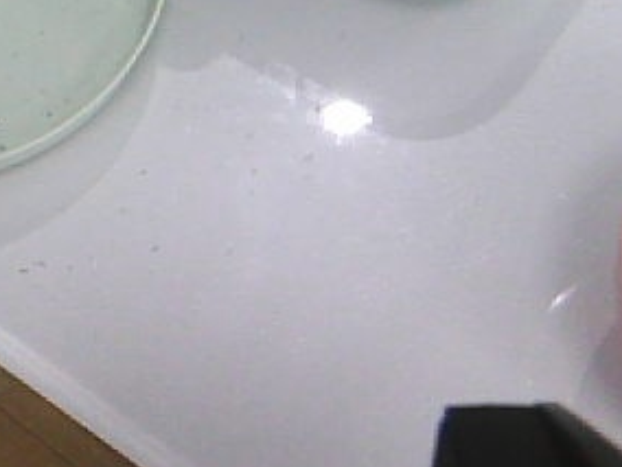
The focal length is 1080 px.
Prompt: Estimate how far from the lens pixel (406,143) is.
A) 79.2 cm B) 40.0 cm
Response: B

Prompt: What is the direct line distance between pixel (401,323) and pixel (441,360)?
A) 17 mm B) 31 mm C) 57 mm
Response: A

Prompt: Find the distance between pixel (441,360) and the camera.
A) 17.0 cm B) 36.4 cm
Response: B

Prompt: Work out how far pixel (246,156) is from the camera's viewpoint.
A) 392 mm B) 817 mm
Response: A

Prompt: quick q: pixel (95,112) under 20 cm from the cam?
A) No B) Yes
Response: A

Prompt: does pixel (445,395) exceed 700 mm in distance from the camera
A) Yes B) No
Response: B

